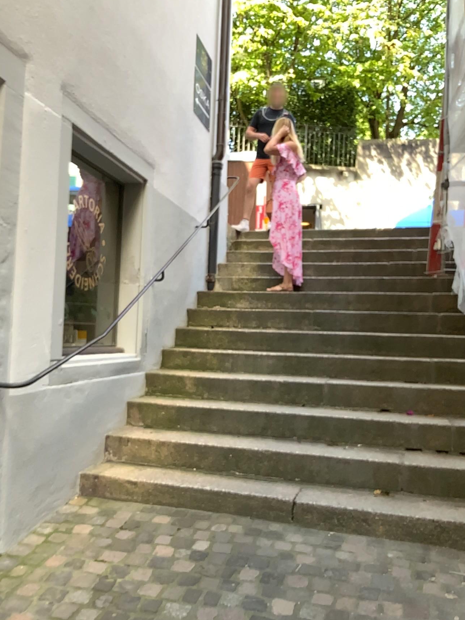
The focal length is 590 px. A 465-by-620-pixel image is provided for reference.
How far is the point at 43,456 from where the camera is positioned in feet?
9.70

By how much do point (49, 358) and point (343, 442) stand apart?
5.84 feet

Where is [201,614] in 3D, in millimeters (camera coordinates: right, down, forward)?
(-117, 1149, 2203)

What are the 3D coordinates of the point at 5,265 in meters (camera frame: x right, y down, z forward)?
(-1.01, -0.20, 2.62)

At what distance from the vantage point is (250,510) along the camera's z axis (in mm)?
3082

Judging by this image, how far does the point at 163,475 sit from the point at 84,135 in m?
1.98

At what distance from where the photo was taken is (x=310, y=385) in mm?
4013

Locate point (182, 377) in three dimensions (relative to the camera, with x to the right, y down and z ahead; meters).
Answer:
(-0.36, 0.49, 4.29)

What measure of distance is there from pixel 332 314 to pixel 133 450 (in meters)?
2.14

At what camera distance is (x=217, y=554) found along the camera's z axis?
104 inches

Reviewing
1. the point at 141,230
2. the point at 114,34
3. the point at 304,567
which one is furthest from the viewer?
the point at 141,230

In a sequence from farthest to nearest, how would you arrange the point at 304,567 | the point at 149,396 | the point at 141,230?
the point at 141,230 > the point at 149,396 > the point at 304,567

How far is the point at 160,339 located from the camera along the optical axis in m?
4.70

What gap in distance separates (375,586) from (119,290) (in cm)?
271

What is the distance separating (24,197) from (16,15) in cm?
81

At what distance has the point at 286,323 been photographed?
4.89 metres

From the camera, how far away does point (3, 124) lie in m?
2.61

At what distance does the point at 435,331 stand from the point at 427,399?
2.91 feet

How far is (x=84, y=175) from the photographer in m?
3.92

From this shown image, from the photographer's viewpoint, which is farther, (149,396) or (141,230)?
(141,230)

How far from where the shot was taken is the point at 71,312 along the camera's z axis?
4.15 meters

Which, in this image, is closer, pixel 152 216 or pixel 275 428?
pixel 275 428
